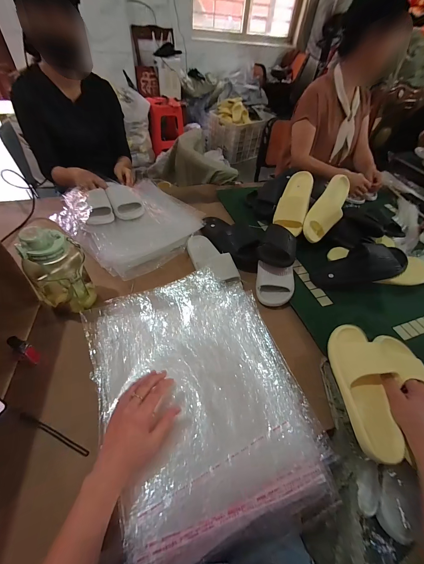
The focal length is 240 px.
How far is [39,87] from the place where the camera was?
0.801 metres

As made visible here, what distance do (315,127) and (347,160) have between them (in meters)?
0.334

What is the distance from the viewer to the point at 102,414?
42.9cm

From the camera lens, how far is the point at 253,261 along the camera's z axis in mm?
681

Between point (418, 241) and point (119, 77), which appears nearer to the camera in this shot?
point (418, 241)

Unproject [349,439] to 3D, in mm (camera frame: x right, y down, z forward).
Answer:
(268, 306, 457)

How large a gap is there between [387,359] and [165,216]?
2.407 ft

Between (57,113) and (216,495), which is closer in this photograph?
(216,495)

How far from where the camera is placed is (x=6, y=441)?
1.296 feet

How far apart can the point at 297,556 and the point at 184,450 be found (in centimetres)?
30.0

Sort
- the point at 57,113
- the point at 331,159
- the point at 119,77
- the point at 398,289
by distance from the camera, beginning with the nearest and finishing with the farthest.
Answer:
the point at 398,289 → the point at 57,113 → the point at 331,159 → the point at 119,77

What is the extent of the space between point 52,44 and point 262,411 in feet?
4.006

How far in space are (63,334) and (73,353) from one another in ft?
0.174

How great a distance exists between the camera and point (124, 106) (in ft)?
6.423

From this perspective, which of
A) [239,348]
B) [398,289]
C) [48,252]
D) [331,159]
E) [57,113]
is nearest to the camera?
[48,252]

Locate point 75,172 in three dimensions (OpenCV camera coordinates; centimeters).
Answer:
(-48.2, -38.6, 83.4)

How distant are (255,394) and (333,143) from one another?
1214 mm

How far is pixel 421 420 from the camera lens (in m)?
0.405

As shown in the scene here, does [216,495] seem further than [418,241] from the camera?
No

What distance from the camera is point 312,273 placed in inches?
28.38

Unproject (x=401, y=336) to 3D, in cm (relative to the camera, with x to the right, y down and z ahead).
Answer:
(49.3, 14.2, 61.1)

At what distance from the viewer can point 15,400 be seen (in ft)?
1.416

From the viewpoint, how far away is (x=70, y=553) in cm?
27.4
